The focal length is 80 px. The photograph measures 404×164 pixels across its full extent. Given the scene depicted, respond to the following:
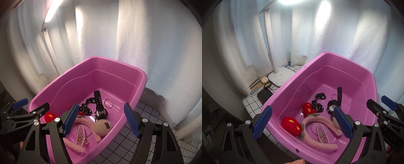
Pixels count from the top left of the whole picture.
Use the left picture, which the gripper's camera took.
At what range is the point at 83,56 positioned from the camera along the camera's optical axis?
1.027ft

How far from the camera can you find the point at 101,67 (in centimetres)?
33.8

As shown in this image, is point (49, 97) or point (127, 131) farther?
point (127, 131)

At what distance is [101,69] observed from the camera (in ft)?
1.127

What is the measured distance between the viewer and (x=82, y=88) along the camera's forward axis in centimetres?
35.4

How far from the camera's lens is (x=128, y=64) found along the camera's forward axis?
25.7 cm

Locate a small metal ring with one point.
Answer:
(109,103)

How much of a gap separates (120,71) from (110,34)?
162mm

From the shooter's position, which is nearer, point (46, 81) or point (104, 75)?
point (104, 75)

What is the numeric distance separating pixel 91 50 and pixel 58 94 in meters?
0.224

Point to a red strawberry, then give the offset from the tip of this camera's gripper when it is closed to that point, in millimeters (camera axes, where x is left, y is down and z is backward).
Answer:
(49, 116), offset (183, 72, -86)

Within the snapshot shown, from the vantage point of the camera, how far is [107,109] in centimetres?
34.6

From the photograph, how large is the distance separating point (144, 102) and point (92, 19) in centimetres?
44.4

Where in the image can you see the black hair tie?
[86, 108]

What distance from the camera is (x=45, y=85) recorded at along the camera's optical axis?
50.4 centimetres

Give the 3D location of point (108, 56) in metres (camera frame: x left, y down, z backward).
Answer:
(-0.029, -0.137, -0.342)

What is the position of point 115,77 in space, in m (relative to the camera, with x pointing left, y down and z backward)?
(-0.057, -0.034, -0.322)

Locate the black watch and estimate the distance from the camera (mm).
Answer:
(100, 111), 278 mm

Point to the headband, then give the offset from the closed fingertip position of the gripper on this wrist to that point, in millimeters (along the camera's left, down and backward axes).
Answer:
[102,127], offset (-4, 107, -112)

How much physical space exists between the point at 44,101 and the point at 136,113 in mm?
282

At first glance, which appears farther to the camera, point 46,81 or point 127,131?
point 46,81

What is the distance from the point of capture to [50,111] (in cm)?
24.6

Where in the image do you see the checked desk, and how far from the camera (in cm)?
(145, 113), 30.8 cm
